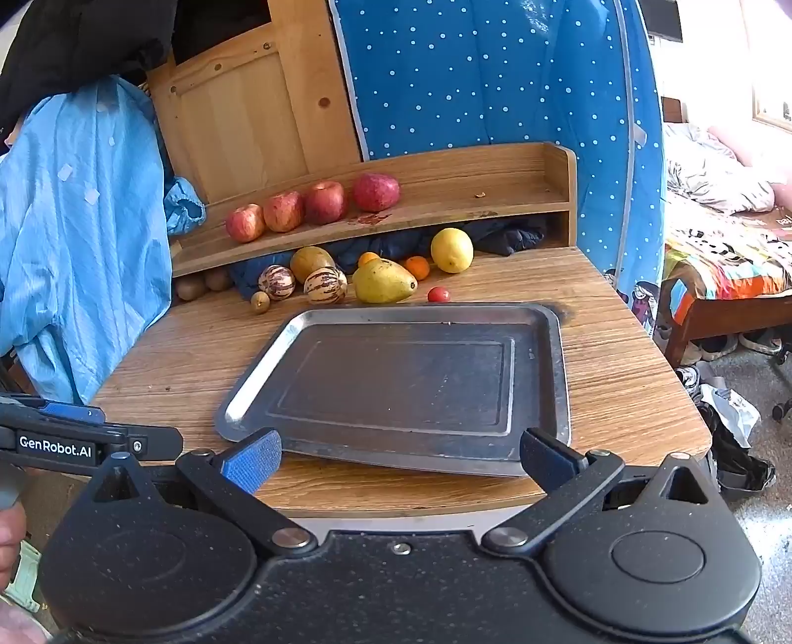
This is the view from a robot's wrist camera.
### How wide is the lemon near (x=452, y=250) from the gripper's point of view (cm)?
roughly 5.5 cm

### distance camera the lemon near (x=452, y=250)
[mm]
I'd say 444 mm.

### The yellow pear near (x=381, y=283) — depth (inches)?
The camera is 16.0 in from the yellow pear near (x=381, y=283).

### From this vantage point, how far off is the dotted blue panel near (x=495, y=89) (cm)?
It's roughly 44.9 cm from the lens.

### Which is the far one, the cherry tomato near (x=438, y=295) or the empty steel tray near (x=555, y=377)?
It would be the cherry tomato.

